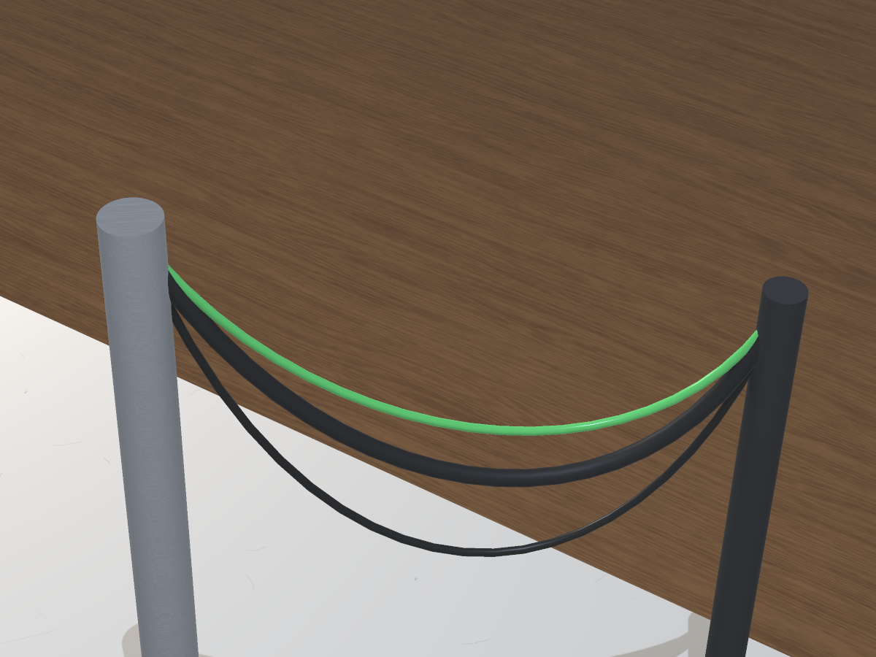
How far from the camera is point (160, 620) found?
0.808m

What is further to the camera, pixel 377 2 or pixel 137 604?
pixel 377 2

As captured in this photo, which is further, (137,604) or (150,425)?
(137,604)

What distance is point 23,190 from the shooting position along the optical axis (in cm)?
275.7

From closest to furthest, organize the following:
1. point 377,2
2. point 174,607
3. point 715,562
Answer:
point 174,607 < point 715,562 < point 377,2

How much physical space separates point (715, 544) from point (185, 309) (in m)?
1.605

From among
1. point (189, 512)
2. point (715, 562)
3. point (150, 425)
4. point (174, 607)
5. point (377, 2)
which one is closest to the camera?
point (150, 425)

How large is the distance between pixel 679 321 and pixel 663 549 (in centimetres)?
41.1

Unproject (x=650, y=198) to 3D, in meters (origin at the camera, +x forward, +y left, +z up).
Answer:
(2.775, -0.292, 0.178)

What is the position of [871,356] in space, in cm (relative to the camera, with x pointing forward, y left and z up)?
(251.9, -54.2, -3.5)

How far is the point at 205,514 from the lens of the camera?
1.053 m

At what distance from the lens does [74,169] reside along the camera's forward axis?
279.9cm

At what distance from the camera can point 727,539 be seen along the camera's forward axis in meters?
0.835

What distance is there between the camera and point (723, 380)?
2.561 ft

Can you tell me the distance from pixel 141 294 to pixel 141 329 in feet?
0.051

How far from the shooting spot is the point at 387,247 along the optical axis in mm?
2674

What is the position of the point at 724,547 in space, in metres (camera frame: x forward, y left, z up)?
(0.839, -0.119, -0.091)

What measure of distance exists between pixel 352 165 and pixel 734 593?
201.8 cm

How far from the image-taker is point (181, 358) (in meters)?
2.486

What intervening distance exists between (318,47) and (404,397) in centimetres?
82.2

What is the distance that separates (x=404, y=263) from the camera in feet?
8.685

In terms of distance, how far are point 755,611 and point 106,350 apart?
3.901 ft
